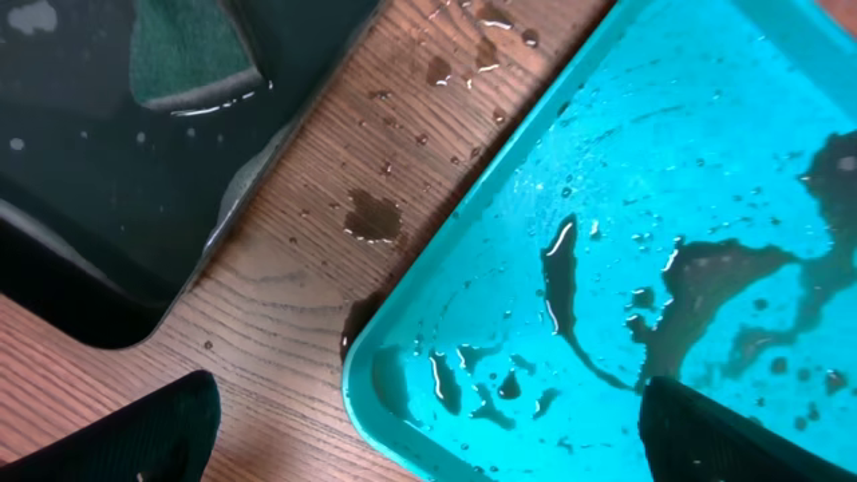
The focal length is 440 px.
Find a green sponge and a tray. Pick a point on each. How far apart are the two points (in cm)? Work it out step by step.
Green sponge: pixel (188, 54), depth ≈ 18.8 cm
Tray: pixel (462, 295), depth ≈ 23.1 cm
Difference across the image ≈ 16.5 cm
Depth difference = 23.1 - 18.8 = 4.3 cm
Total distance = √(difference across the image² + depth difference²) = √(16.5² + 4.3²) = 17.1 cm
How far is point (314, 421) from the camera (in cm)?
24.4
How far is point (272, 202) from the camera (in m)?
0.222
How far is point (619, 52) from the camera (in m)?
0.210
